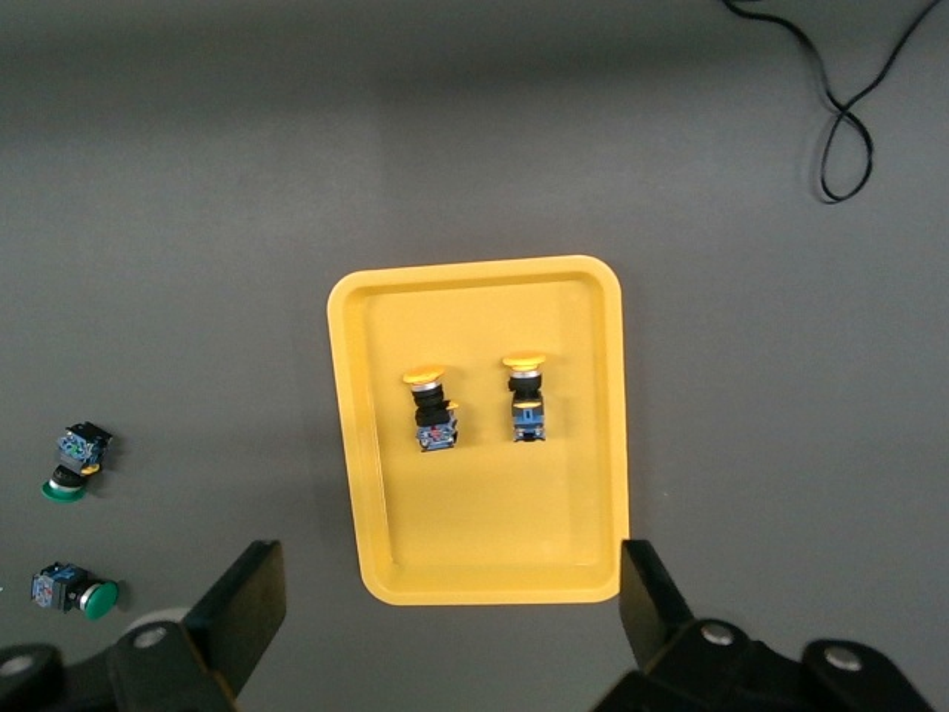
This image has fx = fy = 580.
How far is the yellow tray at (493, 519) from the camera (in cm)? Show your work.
True size ≈ 33.1 cm
Opposite edges: (473, 263), (485, 602)
Size in the image = sqrt((485 - 473)^2 + (602 - 263)^2) = 339 px
Distance = focal length * true size / size in the image = 580 * 33.1 / 339 = 56.6 cm
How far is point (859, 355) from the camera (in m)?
0.513
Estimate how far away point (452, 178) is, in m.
0.523
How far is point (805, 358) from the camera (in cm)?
51.8
